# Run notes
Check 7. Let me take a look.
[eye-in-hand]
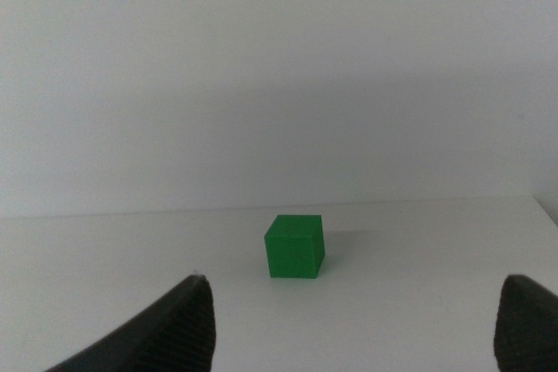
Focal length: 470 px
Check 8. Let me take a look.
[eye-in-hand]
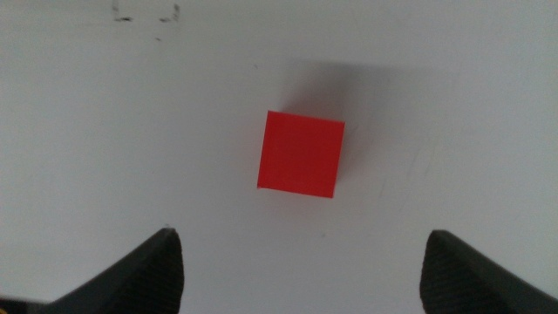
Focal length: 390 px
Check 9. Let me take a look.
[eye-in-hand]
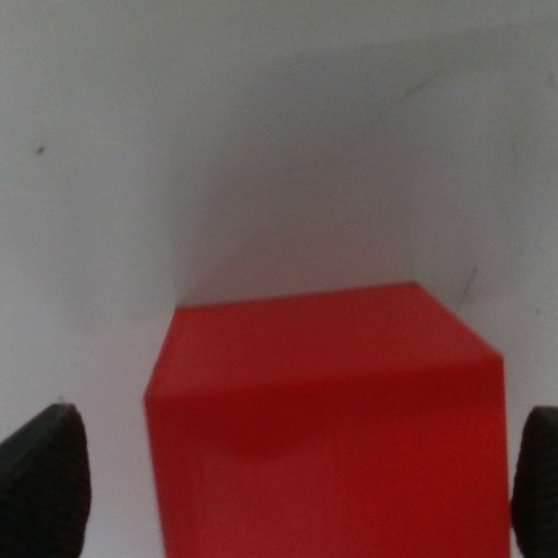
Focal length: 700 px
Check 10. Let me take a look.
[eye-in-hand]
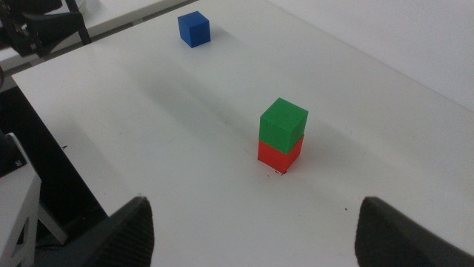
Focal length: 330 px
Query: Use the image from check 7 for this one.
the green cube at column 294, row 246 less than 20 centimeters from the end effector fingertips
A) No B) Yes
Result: A) No
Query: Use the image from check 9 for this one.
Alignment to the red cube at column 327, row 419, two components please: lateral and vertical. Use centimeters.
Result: right: 0.4 centimeters; up: 1.8 centimeters
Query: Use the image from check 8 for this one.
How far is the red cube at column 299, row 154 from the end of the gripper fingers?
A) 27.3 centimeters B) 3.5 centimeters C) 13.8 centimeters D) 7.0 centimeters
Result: C) 13.8 centimeters
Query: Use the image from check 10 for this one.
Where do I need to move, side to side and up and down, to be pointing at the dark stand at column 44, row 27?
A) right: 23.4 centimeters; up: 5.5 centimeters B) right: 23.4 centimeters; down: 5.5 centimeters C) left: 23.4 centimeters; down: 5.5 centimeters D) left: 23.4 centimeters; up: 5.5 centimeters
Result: D) left: 23.4 centimeters; up: 5.5 centimeters
